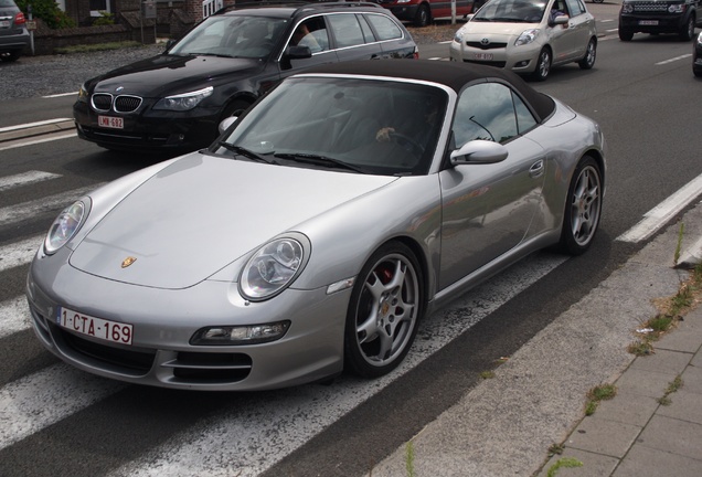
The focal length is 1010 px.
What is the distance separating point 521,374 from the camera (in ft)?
17.3

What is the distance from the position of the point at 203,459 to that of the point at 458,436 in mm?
1130

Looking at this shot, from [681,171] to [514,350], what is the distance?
5.69 meters

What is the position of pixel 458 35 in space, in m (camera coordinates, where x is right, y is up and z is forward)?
(2.06, 3.88, 19.36)

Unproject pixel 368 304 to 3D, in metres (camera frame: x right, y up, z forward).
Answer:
(0.09, -0.33, 5.08)

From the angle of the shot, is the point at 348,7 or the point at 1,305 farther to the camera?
the point at 348,7

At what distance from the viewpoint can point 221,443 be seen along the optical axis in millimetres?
4527

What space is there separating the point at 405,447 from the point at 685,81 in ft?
52.3

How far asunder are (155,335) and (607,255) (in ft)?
13.3

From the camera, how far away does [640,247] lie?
7695 mm

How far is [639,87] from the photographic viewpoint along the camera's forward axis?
17.5 metres

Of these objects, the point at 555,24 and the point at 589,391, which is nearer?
the point at 589,391

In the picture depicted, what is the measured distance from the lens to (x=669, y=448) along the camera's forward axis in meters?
4.25

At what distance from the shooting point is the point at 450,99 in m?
6.06

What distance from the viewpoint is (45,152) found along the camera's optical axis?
11.7 metres

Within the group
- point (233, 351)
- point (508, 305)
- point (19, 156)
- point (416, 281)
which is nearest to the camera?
point (233, 351)

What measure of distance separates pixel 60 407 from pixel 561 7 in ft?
55.8

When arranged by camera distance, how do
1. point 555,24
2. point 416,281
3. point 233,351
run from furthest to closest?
point 555,24 → point 416,281 → point 233,351

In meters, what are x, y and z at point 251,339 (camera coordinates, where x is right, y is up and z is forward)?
(-0.45, -0.45, 4.55)

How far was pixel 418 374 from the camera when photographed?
208 inches

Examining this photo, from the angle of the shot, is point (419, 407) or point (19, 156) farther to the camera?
point (19, 156)

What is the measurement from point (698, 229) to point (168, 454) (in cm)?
536

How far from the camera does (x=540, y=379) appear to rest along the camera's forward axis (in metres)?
5.20
